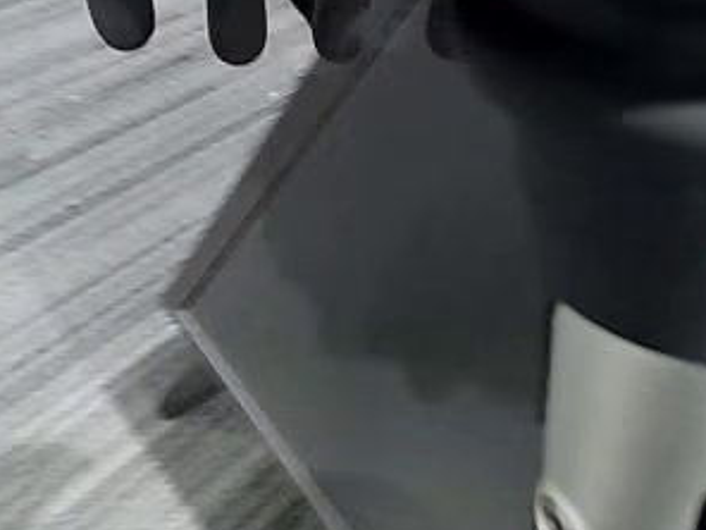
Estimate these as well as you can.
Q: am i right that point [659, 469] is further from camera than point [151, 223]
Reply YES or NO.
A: NO
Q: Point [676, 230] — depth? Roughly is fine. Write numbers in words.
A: sixty-three millimetres
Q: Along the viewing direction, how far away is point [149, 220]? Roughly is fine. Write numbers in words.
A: seven hundred thirty-one millimetres
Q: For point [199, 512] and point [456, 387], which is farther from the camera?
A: point [199, 512]
